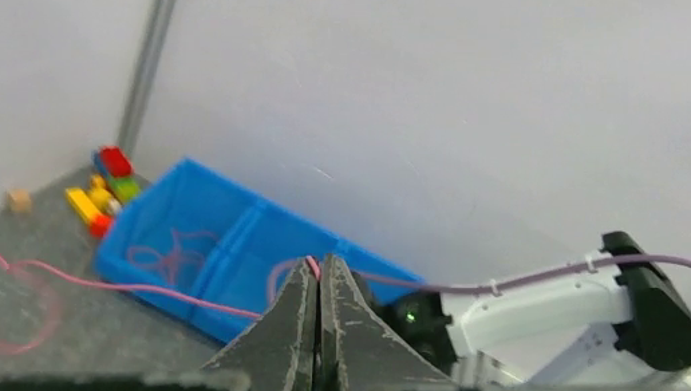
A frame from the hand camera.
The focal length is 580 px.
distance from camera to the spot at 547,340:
1.021 m
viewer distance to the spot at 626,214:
0.898 m
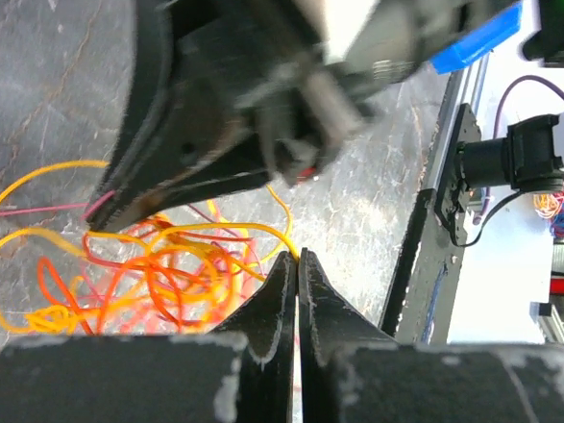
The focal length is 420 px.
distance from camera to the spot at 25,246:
0.194 m
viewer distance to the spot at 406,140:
0.466 m
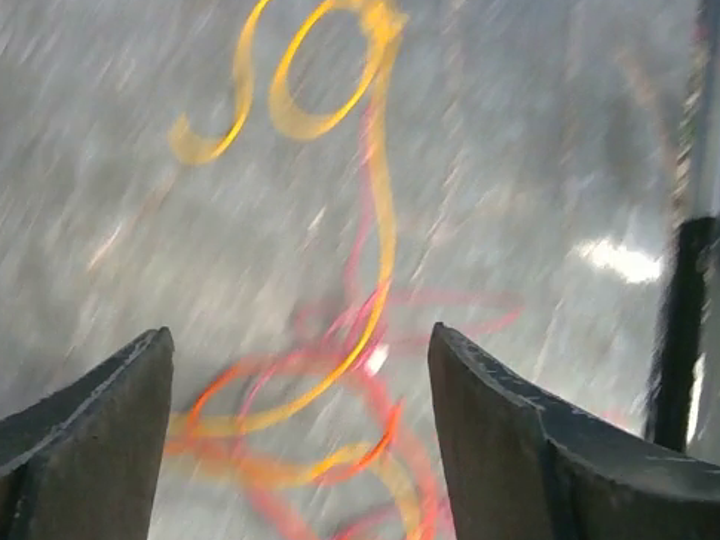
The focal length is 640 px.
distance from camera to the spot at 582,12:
0.318 m
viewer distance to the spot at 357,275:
0.234 m
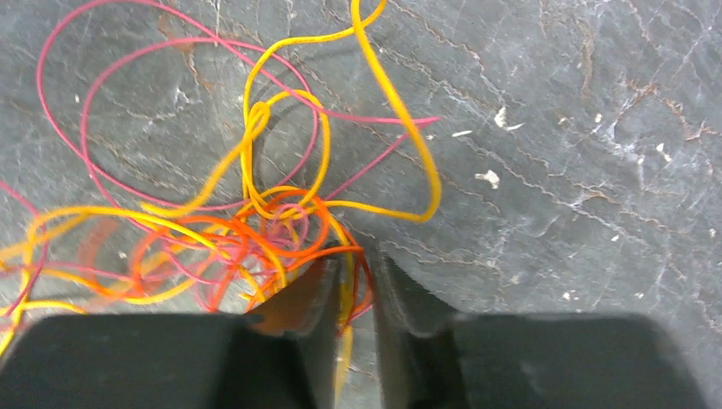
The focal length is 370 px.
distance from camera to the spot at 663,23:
0.150 m
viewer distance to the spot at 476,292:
0.162 m
